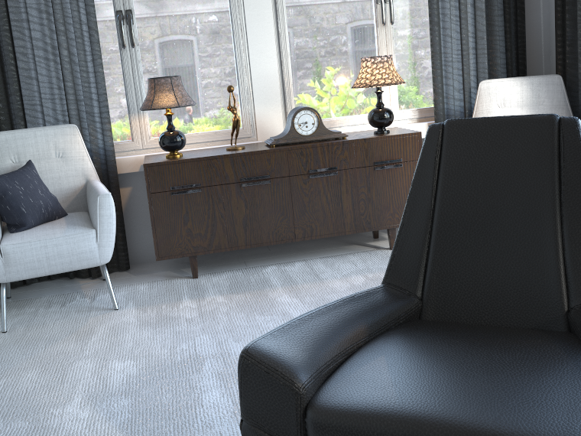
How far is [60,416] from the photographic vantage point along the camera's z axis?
2103 millimetres

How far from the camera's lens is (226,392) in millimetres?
2151

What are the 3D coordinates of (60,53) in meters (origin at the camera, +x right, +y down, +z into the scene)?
(-1.14, -0.82, 3.34)

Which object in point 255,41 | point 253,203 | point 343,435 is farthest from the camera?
point 255,41

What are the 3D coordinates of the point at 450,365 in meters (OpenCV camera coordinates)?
(0.32, 0.30, 1.38)

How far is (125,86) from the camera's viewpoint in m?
3.59

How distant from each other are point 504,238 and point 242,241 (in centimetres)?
190

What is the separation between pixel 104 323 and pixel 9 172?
0.85 meters

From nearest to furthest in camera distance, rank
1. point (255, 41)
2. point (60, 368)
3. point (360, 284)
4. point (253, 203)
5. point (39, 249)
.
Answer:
point (60, 368) < point (39, 249) < point (360, 284) < point (253, 203) < point (255, 41)

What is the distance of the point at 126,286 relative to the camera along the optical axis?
11.1ft

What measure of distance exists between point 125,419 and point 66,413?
213 mm

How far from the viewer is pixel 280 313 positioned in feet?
9.21

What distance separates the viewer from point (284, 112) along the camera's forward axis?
379 centimetres

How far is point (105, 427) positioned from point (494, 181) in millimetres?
1307

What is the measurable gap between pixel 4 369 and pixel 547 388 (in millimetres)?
1986

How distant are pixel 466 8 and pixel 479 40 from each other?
19cm

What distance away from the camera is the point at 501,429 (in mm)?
1152

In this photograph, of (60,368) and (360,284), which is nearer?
(60,368)

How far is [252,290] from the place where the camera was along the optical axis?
314 centimetres

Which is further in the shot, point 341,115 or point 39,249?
point 341,115

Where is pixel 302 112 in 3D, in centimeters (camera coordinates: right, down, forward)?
(6, -53, 339)

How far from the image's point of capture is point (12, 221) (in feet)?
9.81

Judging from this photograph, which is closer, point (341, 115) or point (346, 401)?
point (346, 401)
